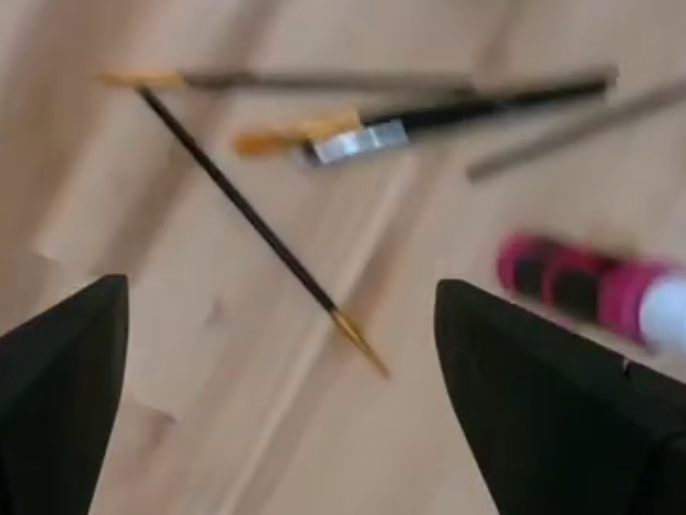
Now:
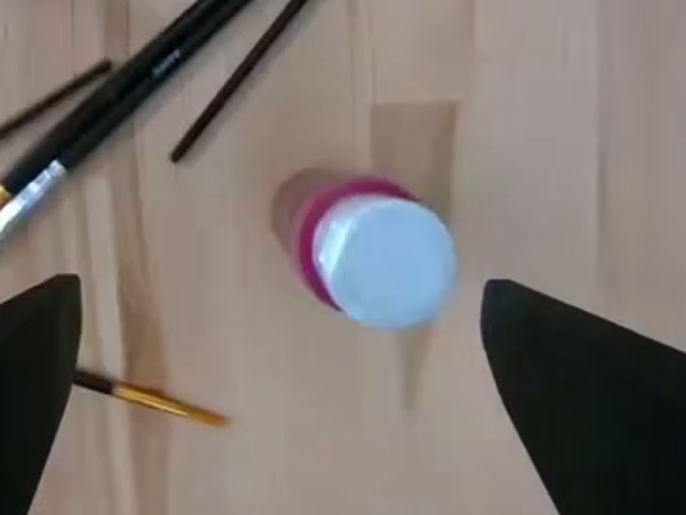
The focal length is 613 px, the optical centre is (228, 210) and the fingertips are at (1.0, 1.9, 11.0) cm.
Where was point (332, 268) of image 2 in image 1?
out of view
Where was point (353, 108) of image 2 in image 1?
[588, 207]
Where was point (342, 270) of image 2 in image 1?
out of view
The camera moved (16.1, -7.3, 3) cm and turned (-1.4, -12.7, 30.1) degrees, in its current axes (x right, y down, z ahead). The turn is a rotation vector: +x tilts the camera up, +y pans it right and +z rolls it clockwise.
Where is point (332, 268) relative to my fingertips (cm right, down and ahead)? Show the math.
Match in image 1: out of view, so can't triangulate
Depth by eye: about 12.6 cm
Right of the camera = (x - centre x) * depth / focal length = (332 - 228) * 12.6 / 613 = 2.1 cm
Down from the camera = (y - centre y) * depth / focal length = (268 - 210) * 12.6 / 613 = 1.2 cm
From the fingertips = (right, down, depth) - fingertips = (2.1, 1.2, 12.6) - (1.0, 1.9, 11.0) = (1.1, -0.7, 1.6) cm
Is that point where the fingertips would close? no
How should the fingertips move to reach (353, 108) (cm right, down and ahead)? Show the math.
Match in image 1: (588, 207)
Lens distortion: small
Without the rotation = (588, 207) rotated by (1.4, 12.7, -30.1) degrees = (730, -60)
Parallax in x = 730 - 353 = 377 px
Pixels from centre = 730 - 228 = 502 px
Depth = (focal length * move right - pixels from centre * move ahead) / parallax = (613 * 16.1 - 502 * 3) / 377 = (9869.3 - 1506) / 377 = 8363.3 / 377 = 22.2 cm
Right of the camera = (x - centre x) * depth / focal length = (353 - 228) * 22.2 / 613 = 4.5 cm
Down from the camera = (y - centre y) * depth / focal length = (108 - 210) * 22.2 / 613 = -3.7 cm
From the fingertips = (right, down, depth) - fingertips = (4.5, -3.7, 22.2) - (1.0, 1.9, 11.0) = (3.5, -5.6, 11.2) cm
Is that point where the fingertips would close? no
